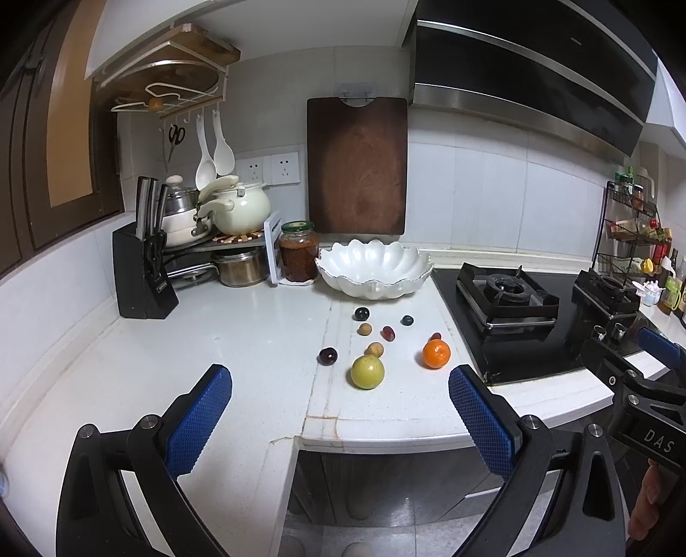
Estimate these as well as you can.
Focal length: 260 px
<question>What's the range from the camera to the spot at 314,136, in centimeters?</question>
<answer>Somewhere near 60.9 centimeters.</answer>
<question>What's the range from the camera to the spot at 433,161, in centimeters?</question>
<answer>Somewhere near 63.4 centimeters.</answer>
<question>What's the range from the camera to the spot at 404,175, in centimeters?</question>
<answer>Somewhere near 63.5 centimeters.</answer>
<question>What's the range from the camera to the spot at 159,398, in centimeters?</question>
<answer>Somewhere near 31.9 centimeters.</answer>
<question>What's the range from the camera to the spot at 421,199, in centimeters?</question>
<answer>Somewhere near 68.9 centimeters.</answer>
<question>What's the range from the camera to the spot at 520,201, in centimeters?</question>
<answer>Somewhere near 64.8 centimeters.</answer>
